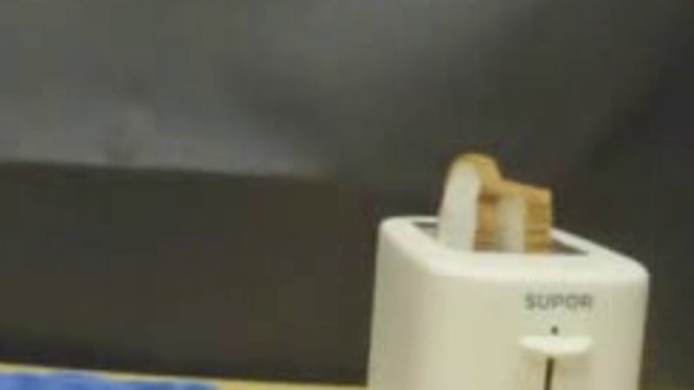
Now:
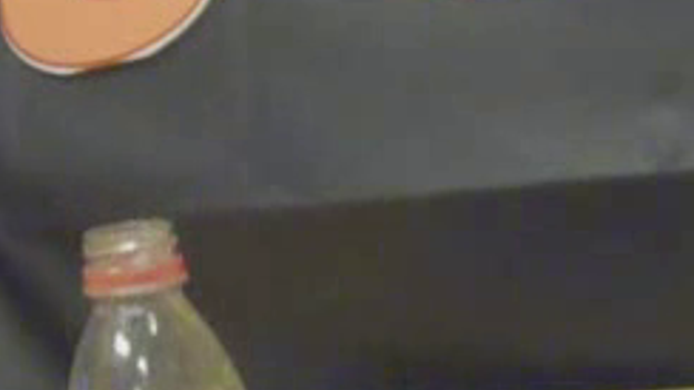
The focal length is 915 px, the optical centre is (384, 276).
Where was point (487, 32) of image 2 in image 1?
[5, 18]
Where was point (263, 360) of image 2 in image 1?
out of view
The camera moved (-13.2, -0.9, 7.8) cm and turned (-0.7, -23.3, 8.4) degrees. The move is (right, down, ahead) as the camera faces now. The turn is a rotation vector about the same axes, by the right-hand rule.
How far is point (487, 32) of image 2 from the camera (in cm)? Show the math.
Match in image 1: (5, 18)
Lens distortion: too large to triangulate
Estimated depth: about 64.4 cm
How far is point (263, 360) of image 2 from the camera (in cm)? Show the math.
Match in image 1: out of view, so can't triangulate
Estimated depth: about 79.3 cm
